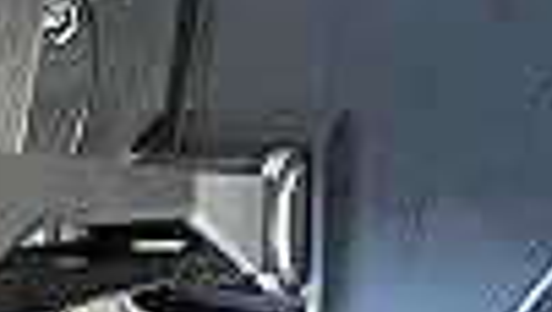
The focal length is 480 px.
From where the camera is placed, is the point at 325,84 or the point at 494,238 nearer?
the point at 494,238

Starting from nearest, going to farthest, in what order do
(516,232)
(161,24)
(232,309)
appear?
(516,232) → (232,309) → (161,24)

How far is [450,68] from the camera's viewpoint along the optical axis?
0.430m

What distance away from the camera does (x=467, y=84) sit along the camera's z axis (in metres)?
0.422

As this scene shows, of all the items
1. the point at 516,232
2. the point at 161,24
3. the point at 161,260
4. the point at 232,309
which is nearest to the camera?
the point at 161,260

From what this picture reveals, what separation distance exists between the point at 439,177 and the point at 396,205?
4.1cm

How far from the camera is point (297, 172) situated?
15.23 inches

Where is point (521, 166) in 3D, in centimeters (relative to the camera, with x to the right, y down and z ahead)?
(19.1, 1.0, 39.3)

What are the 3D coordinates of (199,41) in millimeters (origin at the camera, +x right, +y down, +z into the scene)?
(-92, -136, 574)

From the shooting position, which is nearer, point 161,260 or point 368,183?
point 161,260

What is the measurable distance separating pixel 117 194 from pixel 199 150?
204 mm

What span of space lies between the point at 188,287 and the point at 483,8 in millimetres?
384

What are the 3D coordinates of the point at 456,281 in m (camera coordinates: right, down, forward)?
(0.143, 0.101, 0.390)

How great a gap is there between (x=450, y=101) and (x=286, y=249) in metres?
0.189

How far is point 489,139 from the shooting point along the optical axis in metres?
0.406

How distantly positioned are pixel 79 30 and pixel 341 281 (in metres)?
0.451

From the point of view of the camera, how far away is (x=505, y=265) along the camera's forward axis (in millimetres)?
381

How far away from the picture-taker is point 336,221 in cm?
43.5

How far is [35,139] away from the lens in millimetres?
600

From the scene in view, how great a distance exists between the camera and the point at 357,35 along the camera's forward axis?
0.467 m

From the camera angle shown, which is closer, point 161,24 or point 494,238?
point 494,238

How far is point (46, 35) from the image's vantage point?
0.624m

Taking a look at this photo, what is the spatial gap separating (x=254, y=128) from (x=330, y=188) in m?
0.117
